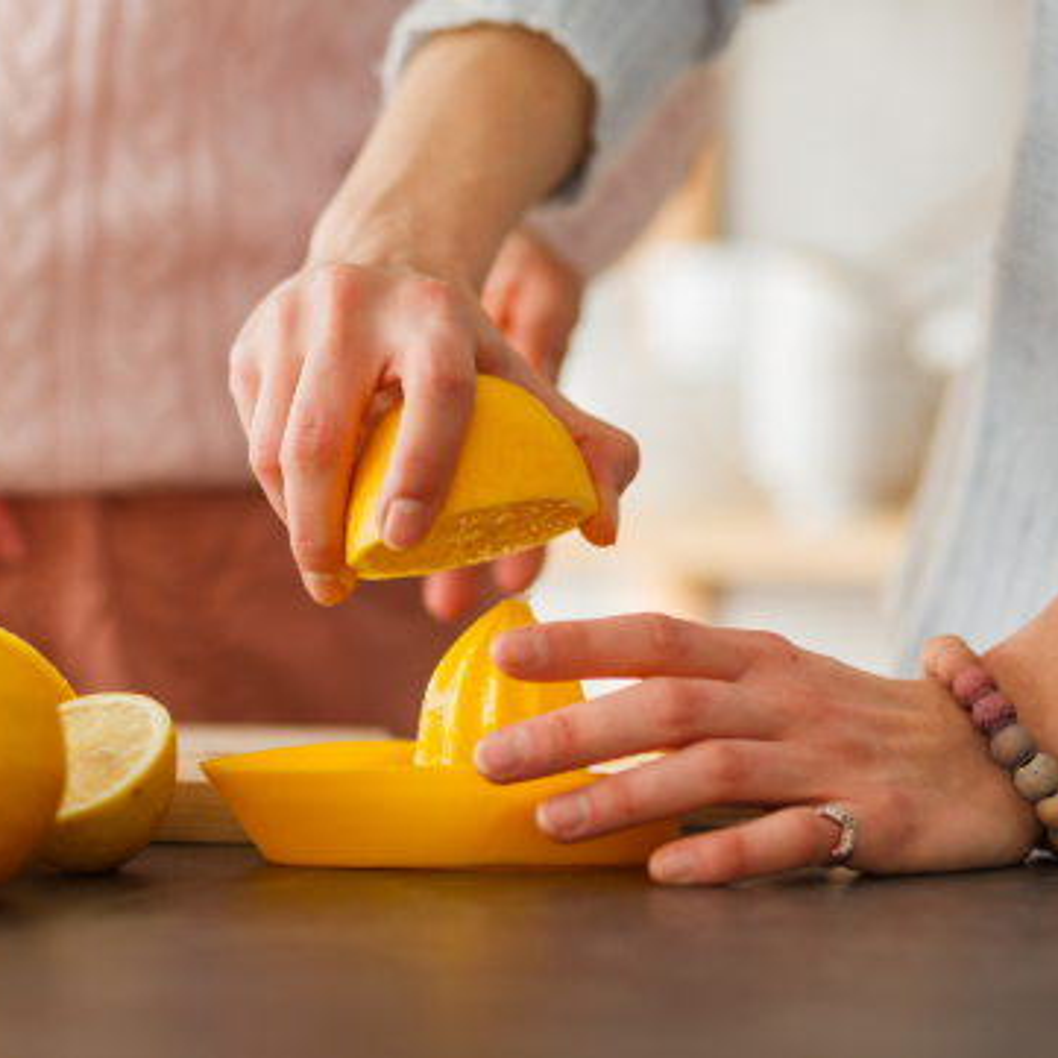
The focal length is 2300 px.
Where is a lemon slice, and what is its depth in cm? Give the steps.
Position in the image: (482, 490)
Endpoints: (347, 540), (578, 449)
Span in the image = sqrt((578 - 347)^2 + (540 - 449)^2) = 248 px
Real span ≈ 6.6 cm
Distance from the camera = focal length * real span / span in the image = 2300 * 6.6 / 248 = 61.2 cm
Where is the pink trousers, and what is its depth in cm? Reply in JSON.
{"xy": [45, 590], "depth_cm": 92.9}
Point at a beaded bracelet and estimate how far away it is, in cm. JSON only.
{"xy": [1027, 763], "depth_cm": 60.8}
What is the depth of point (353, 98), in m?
0.945
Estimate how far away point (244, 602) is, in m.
0.948
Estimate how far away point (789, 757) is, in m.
0.595
